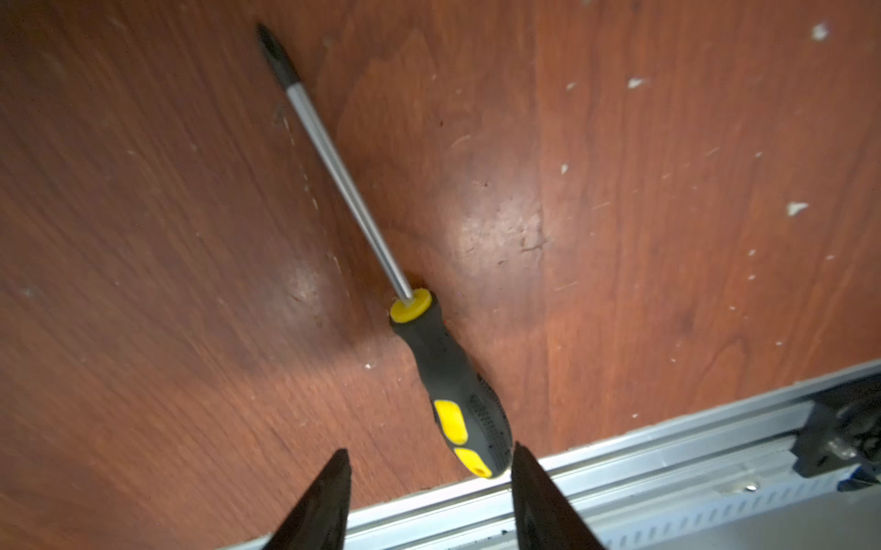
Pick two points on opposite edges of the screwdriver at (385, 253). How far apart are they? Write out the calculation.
Physical span: about 15.3 cm
Opposite edges: (268, 28), (500, 474)
Span in the image = sqrt((500 - 268)^2 + (474 - 28)^2) = 503 px
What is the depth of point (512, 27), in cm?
8.0
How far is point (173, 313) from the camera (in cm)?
10.1
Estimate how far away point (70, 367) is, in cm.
10.5
